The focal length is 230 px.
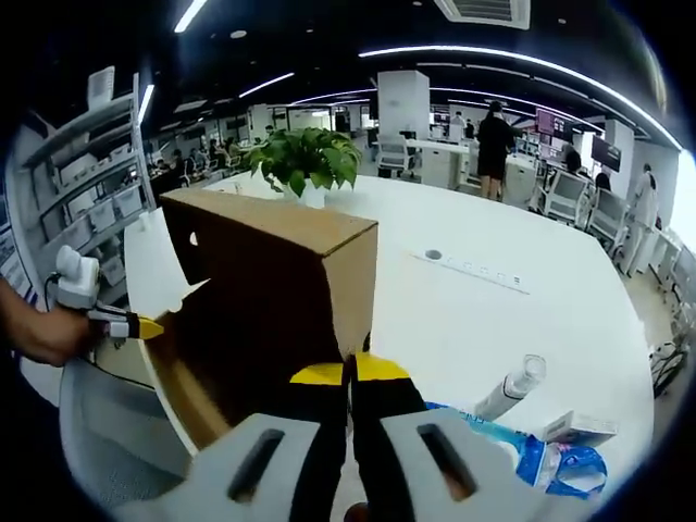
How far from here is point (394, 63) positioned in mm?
3842

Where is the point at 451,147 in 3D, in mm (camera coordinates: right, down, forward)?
(1481, -1582, 2787)

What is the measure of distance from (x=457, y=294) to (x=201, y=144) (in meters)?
7.123

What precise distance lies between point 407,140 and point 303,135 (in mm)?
3020

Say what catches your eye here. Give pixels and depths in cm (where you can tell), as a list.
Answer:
- white table [522,315]: 33.0 cm
- white tube [511,389]: 15.3 cm
- blue-and-clear plastic packet [549,457]
- potted green plant [307,161]: 63.1 cm
- brown cardboard shoe box [272,295]
- small white carton [576,426]

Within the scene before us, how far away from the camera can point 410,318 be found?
0.365m

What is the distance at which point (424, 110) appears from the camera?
14.862ft

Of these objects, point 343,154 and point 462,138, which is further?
point 462,138

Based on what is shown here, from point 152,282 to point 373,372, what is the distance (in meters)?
0.686

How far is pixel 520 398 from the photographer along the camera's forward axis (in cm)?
14.7

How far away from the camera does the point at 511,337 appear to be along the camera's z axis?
0.297 m

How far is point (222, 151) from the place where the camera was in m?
5.007

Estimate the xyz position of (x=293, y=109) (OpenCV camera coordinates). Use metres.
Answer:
(-1.648, -4.364, 5.593)

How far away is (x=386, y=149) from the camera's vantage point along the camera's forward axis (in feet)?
10.246

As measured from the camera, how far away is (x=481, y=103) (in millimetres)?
4329

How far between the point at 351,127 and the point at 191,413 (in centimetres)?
657.2

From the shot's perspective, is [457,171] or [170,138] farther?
[170,138]

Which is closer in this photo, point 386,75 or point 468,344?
point 468,344
